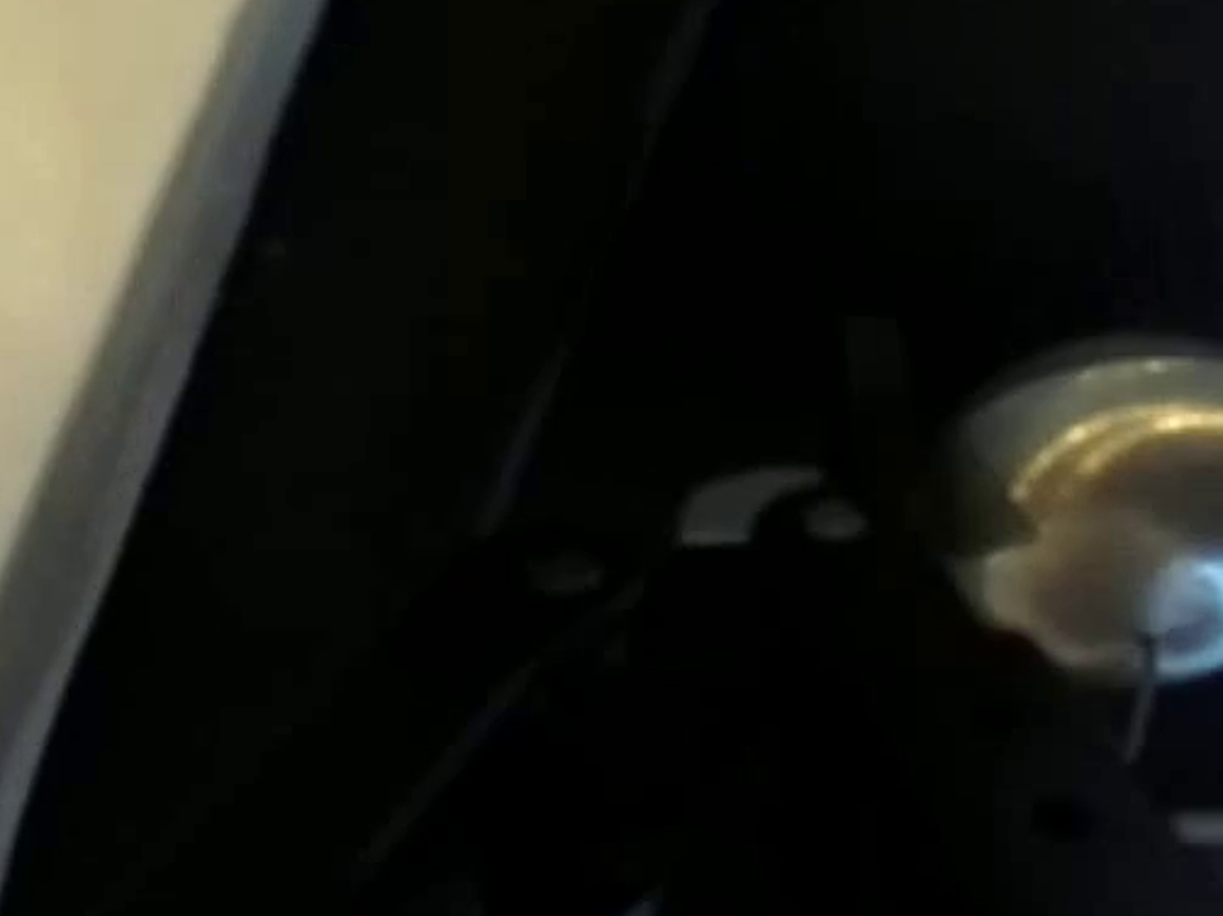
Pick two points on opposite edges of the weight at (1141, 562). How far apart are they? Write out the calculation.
True size ≈ 3.1 cm
Edge pixels: (1141, 339), (1141, 685)
Apparent size = 685 - 339 = 346 px
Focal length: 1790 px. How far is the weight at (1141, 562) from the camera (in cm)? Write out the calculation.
Distance from the camera = focal length × true size / apparent size = 1790 × 3.1 / 346 = 16.0 cm
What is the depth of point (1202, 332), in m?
0.200
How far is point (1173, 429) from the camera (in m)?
0.148
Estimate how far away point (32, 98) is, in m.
0.091
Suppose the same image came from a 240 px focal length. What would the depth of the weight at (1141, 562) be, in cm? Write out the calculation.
Distance from the camera = focal length × true size / apparent size = 240 × 3.1 / 346 = 2.2 cm
